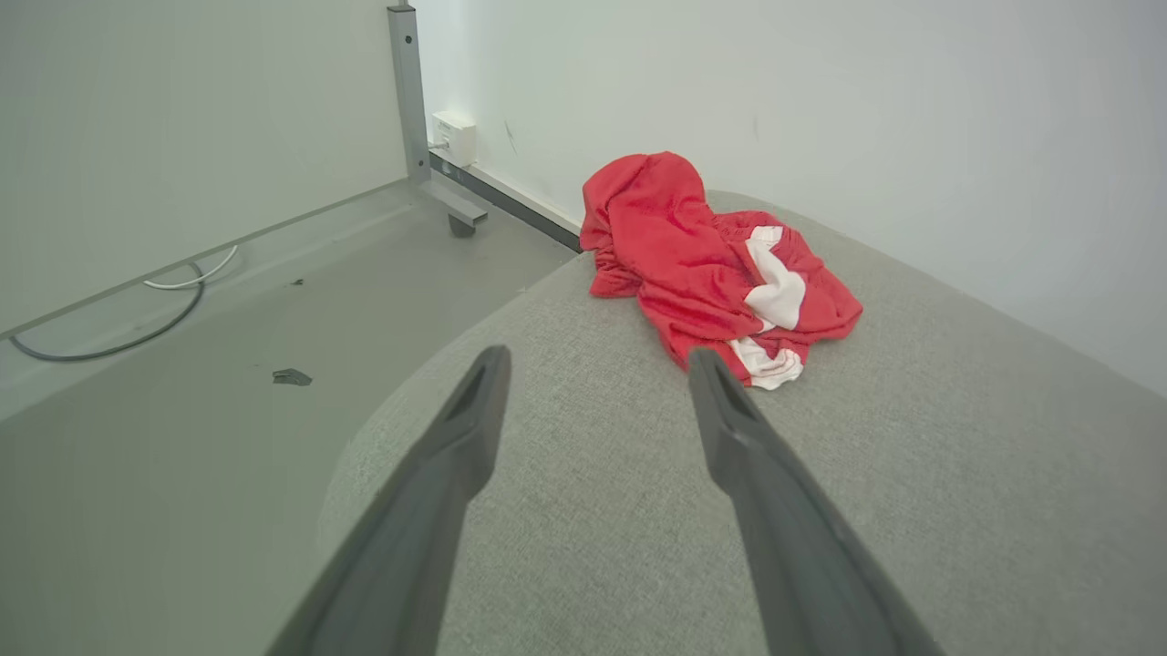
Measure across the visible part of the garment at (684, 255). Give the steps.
Actual size ≈ 20.4 cm
Edges: (590, 178), (807, 355)
Size in the image = √((807 - 590)² + (355 - 178)²) = 280 px
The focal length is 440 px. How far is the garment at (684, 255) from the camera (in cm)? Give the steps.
Depth = focal length × actual size / size in the image = 440 × 20.4 / 280 = 32.1 cm
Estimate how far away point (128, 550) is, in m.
0.436
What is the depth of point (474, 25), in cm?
78.1
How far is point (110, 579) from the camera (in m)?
0.414
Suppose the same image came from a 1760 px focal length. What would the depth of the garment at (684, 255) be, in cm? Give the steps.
Depth = focal length × actual size / size in the image = 1760 × 20.4 / 280 = 128.2 cm
